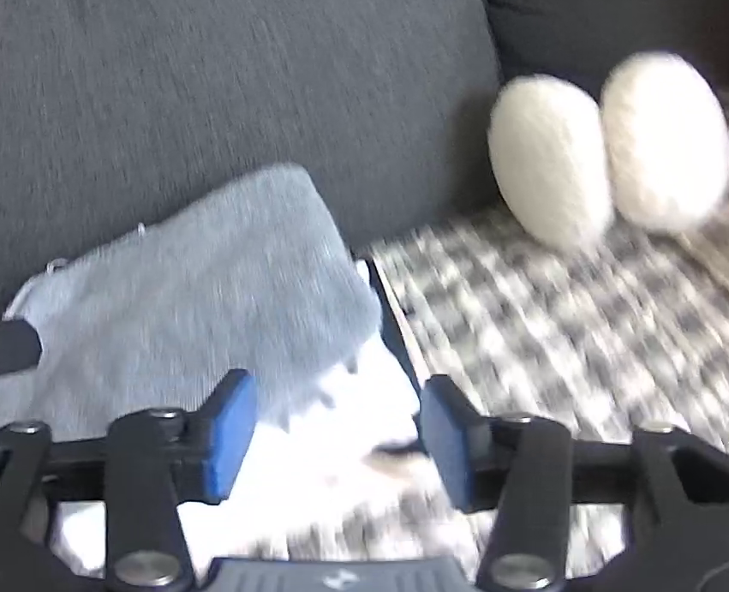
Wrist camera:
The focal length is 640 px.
[request] Give the depth of the checked cover seen at (x=715, y=313) relative to the camera.
a. 67 centimetres
b. 31 centimetres
[reply] b.
[request] Give the depth of the spot at pixel (x=631, y=238) relative to the camera.
a. 11 centimetres
b. 20 centimetres
c. 6 centimetres
d. 37 centimetres
[reply] d.
[request] Give the depth of the spot at pixel (x=321, y=517) relative to the camera.
a. 28 centimetres
b. 84 centimetres
c. 49 centimetres
d. 144 centimetres
[reply] a.
[request] Give the depth of the spot at pixel (x=557, y=319) relative to the camera.
a. 35 centimetres
b. 68 centimetres
[reply] a.
